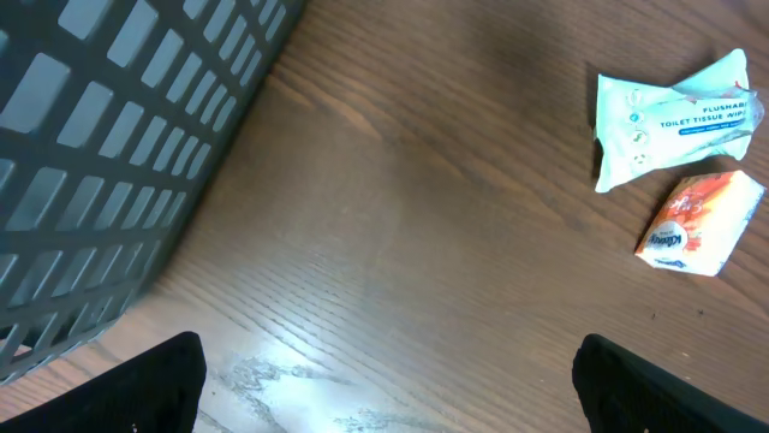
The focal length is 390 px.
Q1. how far till the fingertips are even with the orange-and-white packet seen at (690, 239)
[centimetres]
A1. 16.3

Q2. Estimate the vertical offset, in the end effector's frame, from the end-effector axis to the grey basket seen at (132, 76). [centimetres] Use signs: + is down.
A2. -5.4

Q3. Compute the distance along the gripper's forward axis from the finger tips to the grey basket seen at (132, 76). [centimetres]
A3. 10.2

Q4. To center the gripper on the orange-and-white packet seen at (690, 239), go left or right?
A4. right

